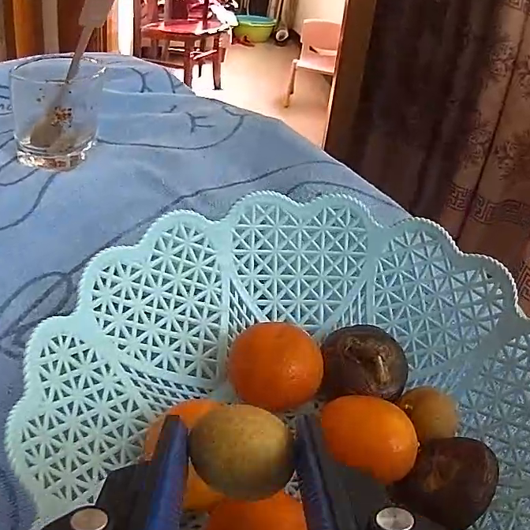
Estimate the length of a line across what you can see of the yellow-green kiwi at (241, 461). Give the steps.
Real size: about 2.5 cm
Opposite edges: (241, 404), (241, 500)
Apparent size = 500 - 404 = 96 px
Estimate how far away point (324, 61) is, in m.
2.572
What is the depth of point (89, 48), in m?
1.206
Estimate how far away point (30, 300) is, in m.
0.241
